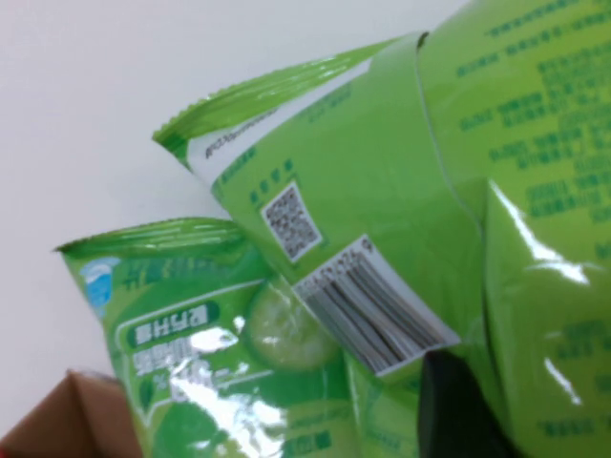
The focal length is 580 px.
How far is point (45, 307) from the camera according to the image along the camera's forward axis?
338mm

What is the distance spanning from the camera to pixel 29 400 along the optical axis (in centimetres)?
37.1

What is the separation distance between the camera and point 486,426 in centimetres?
8.9

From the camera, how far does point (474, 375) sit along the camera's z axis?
10.4cm

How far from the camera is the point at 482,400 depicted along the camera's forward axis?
0.096 m

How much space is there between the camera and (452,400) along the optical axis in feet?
0.314

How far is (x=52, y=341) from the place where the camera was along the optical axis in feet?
1.126

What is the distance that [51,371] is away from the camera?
353mm
